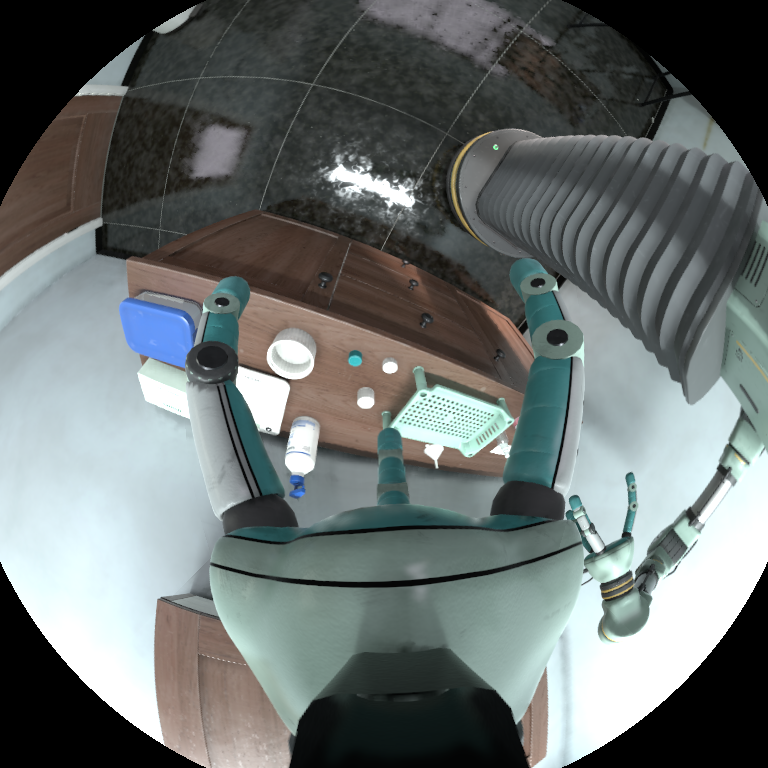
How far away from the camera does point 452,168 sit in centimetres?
72.7

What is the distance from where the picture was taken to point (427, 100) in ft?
1.83

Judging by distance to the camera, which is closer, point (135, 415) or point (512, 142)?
point (135, 415)

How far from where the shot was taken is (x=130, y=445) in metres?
0.43

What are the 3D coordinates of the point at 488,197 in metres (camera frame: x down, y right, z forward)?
(-0.614, 0.344, 0.633)

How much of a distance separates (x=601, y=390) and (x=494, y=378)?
0.70 m

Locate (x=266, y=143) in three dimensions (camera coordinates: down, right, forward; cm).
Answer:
(-102.0, -49.8, 65.2)

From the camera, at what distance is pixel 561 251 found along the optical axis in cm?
39.3

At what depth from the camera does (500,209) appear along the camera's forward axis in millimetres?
565

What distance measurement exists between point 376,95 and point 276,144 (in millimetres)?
464

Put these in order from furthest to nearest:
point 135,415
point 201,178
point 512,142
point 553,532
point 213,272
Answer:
1. point 201,178
2. point 512,142
3. point 135,415
4. point 213,272
5. point 553,532

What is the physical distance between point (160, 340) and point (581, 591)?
1.52 metres

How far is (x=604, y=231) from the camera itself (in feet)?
0.83

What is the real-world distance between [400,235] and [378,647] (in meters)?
1.23

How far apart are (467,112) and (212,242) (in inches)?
43.79

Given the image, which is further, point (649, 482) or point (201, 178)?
point (201, 178)

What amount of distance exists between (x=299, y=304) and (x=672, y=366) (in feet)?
2.18

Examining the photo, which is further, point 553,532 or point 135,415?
point 135,415

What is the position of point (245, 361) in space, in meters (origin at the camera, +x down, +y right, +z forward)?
(-0.048, -0.297, 0.490)

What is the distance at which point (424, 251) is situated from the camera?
3.532 feet

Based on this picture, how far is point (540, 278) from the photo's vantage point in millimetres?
84

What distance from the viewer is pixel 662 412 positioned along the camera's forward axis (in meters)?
0.52

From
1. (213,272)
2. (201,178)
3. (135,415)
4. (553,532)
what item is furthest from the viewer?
(201,178)
